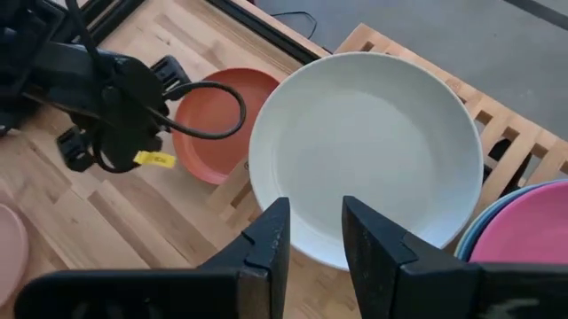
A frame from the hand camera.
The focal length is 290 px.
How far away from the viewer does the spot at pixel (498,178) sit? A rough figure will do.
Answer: 0.26 meters
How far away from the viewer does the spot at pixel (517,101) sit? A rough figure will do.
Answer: 1.30 meters
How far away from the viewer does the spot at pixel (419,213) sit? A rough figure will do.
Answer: 0.26 meters
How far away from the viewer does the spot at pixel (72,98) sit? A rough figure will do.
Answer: 0.23 meters
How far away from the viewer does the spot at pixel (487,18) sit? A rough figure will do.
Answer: 1.43 meters
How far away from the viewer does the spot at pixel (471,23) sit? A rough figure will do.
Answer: 1.43 meters
